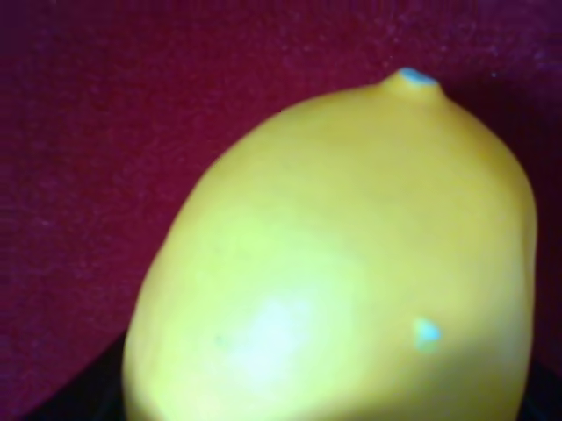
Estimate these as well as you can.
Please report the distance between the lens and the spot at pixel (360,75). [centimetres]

12.7 cm.

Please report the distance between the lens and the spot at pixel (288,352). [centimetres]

6.2 cm.

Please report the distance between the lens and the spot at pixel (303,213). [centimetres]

6.7 cm.

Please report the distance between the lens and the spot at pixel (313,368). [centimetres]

6.2 cm.

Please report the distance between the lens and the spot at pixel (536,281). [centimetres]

14.6 cm.

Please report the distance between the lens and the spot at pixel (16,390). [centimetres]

16.1 cm.

